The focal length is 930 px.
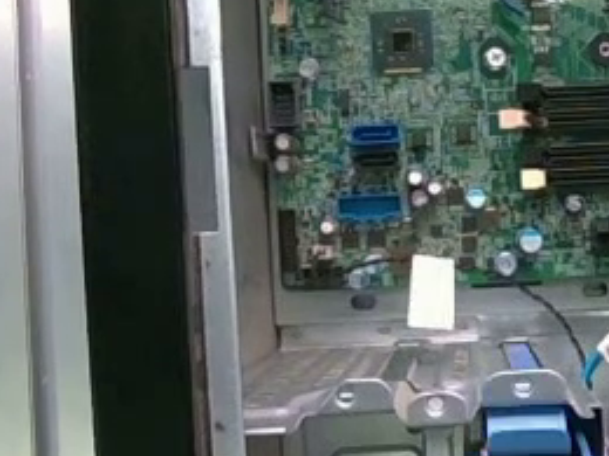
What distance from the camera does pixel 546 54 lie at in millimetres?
317

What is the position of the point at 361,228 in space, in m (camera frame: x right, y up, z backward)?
(0.021, 0.000, -0.328)

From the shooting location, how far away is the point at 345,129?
0.330 m

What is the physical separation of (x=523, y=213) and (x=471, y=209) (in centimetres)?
1.8

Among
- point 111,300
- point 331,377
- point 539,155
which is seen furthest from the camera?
point 539,155

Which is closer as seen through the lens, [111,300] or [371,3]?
[111,300]

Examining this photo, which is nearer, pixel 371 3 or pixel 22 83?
pixel 371 3

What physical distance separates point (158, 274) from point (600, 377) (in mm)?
201

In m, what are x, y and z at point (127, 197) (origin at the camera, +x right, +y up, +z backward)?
(-0.032, 0.006, -0.180)

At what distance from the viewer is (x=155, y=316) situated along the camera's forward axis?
7.03 inches

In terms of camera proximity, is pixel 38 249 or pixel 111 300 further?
pixel 38 249

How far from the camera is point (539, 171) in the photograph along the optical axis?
298mm

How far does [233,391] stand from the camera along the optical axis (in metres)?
0.183

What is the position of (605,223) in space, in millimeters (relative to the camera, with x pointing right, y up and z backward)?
(102, 2, -304)

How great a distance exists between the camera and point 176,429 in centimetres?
17.8

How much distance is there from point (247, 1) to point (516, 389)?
0.185m

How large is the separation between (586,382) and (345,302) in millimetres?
96

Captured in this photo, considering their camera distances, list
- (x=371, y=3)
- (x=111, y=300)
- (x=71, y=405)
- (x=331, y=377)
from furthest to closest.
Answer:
1. (x=71, y=405)
2. (x=371, y=3)
3. (x=331, y=377)
4. (x=111, y=300)

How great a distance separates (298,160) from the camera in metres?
0.332

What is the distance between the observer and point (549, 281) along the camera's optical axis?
1.052 ft

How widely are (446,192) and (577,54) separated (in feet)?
0.220

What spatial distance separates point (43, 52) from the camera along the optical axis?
36.8cm

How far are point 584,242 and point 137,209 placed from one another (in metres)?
0.187
